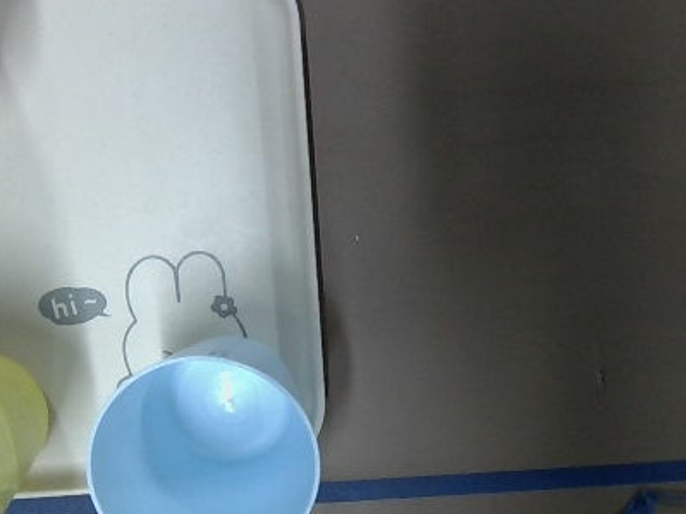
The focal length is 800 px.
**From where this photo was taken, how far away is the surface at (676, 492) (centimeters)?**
35.2 cm

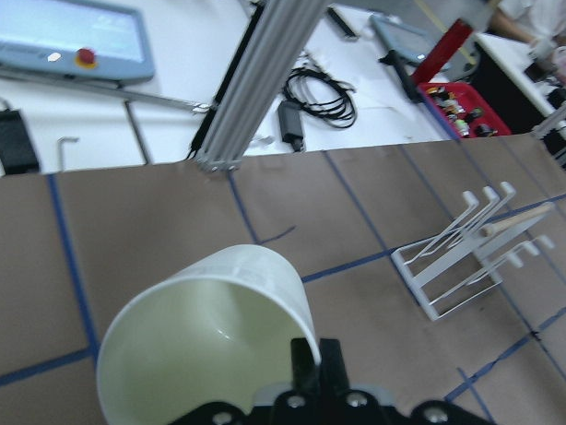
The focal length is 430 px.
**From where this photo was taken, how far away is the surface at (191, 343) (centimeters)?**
20.2 cm

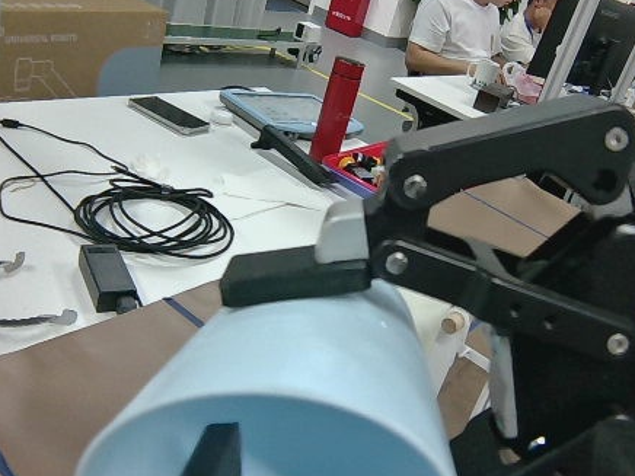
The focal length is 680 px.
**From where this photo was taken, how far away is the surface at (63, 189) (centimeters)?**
105.4 cm

